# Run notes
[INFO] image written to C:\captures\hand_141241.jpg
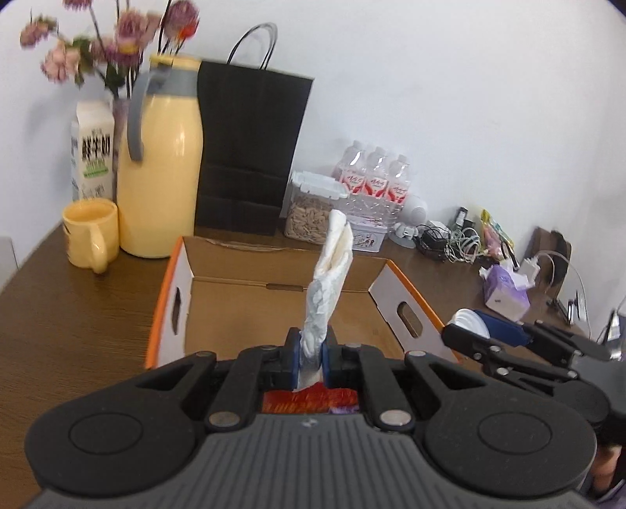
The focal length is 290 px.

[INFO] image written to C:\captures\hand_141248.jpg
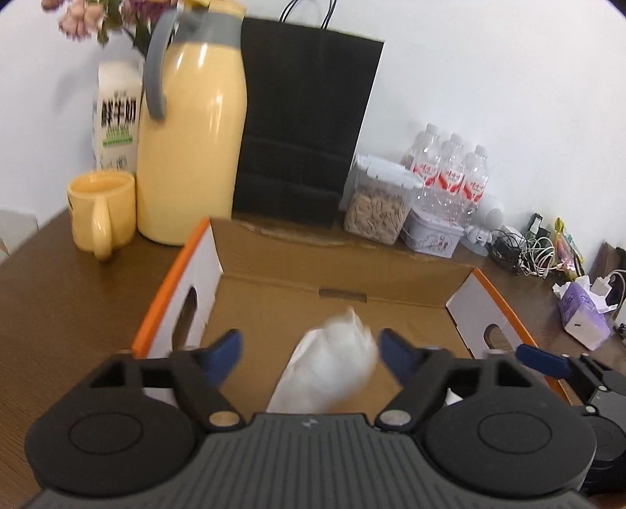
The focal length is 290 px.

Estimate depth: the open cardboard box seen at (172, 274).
0.191 m.
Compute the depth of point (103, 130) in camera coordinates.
0.317 m.
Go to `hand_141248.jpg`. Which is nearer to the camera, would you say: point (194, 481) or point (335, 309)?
Point (194, 481).
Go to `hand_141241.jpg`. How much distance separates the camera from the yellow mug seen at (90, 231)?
0.314 m.
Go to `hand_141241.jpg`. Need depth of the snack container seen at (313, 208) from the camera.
0.577 m.
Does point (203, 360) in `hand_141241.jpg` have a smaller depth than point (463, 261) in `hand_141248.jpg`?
Yes.
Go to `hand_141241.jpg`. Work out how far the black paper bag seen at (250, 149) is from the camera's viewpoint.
0.509 m.
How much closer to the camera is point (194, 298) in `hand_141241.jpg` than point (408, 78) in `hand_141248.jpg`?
0.092 m.
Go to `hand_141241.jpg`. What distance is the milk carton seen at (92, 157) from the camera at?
0.378 m.
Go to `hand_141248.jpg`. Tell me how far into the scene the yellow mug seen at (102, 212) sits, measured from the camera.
0.250 m.
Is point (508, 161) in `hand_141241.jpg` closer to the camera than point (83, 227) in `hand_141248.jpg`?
No.
